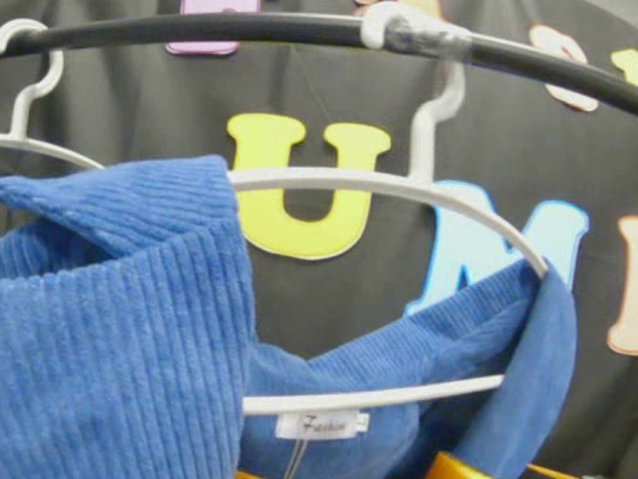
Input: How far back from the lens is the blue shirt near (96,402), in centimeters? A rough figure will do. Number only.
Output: 8
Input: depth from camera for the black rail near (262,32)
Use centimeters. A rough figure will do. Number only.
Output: 20
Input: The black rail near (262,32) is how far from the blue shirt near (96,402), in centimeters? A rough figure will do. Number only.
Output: 20
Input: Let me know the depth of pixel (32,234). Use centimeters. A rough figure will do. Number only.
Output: 10
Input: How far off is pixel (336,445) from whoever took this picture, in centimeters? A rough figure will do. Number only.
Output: 21
